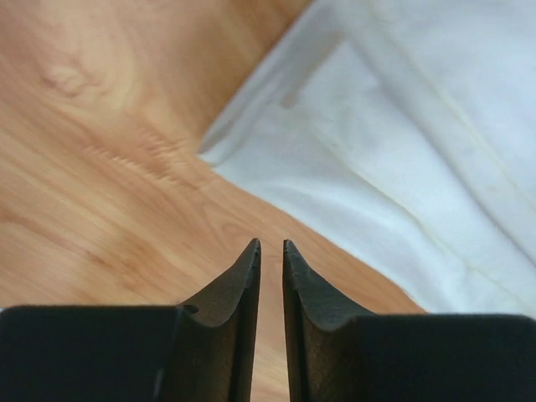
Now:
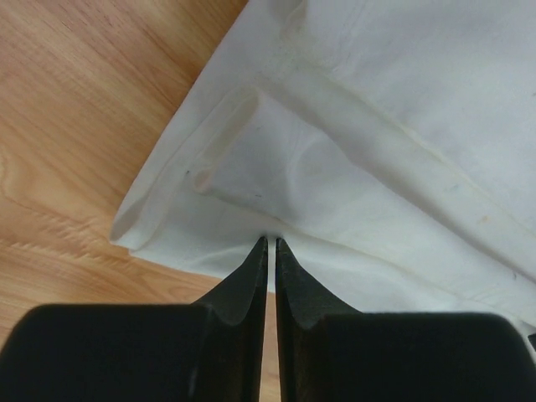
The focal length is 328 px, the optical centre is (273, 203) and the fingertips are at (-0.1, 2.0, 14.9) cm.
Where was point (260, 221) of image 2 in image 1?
[320, 151]
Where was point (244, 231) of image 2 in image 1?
[306, 159]
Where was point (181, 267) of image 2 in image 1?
[247, 188]
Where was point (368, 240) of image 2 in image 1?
[399, 185]
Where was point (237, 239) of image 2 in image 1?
[298, 167]
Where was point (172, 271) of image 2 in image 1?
[234, 200]
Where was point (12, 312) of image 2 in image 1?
[90, 231]
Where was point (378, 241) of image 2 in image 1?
[406, 187]
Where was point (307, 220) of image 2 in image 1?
[358, 152]
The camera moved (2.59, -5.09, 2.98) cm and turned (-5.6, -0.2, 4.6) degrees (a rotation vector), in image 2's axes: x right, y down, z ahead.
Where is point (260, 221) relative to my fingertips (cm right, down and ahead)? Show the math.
Match in image 1: (320, 151)
Lens distortion: small
Corrected for the turn = (320, 151) rotated by (5.6, 0.2, -4.6) degrees = (316, 114)
Parallax in y = 114 - 221 = -107 px
Pixels from centre = 114 - 203 = -89 px
Depth = (focal length * move down - pixels from centre * move ahead) / parallax = (328 * (-5.09) - (-89) * 2.98) / (-107) = (-1669.52 - (-265.22)) / (-107) = -1404.3 / (-107) = 13.1 cm
Right of the camera = (x - centre x) * depth / focal length = (260 - 273) * 13.1 / 328 = -0.5 cm
Down from the camera = (y - centre y) * depth / focal length = (221 - 203) * 13.1 / 328 = 0.7 cm
Offset = (right, down, depth) - fingertips = (-0.5, 0.7, 13.1) - (-0.1, 2.0, 14.9) = (-0.4, -1.3, -1.8) cm
Between the fingers? no
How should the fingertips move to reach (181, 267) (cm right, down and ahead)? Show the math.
Match in image 1: (247, 188)
Lens distortion: small
Corrected for the turn = (247, 188) rotated by (5.6, 0.2, -4.6) degrees = (245, 158)
Parallax in y = 158 - 267 = -109 px
Pixels from centre = 158 - 203 = -45 px
Depth = (focal length * move down - pixels from centre * move ahead) / parallax = (328 * (-5.09) - (-45) * 2.98) / (-109) = (-1669.52 - (-134.1)) / (-109) = -1535.42 / (-109) = 14.1 cm
Right of the camera = (x - centre x) * depth / focal length = (181 - 273) * 14.1 / 328 = -4.0 cm
Down from the camera = (y - centre y) * depth / focal length = (267 - 203) * 14.1 / 328 = 2.8 cm
Offset = (right, down, depth) - fingertips = (-4.0, 2.8, 14.1) - (-0.1, 2.0, 14.9) = (-3.9, 0.8, -0.8) cm
Between the fingers? maybe
